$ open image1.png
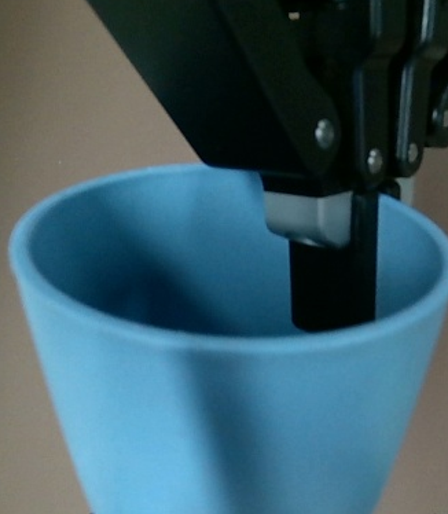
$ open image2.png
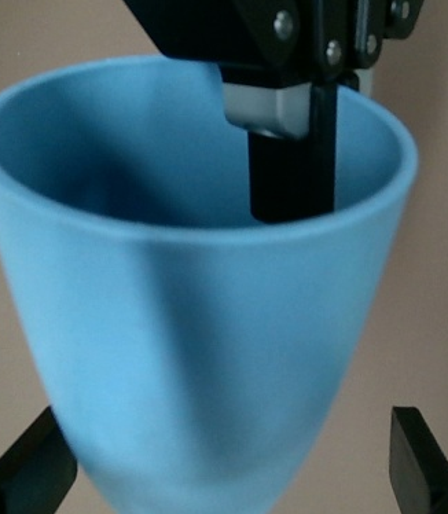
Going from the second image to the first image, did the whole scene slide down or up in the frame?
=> Down
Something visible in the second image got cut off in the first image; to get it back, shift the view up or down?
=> Down
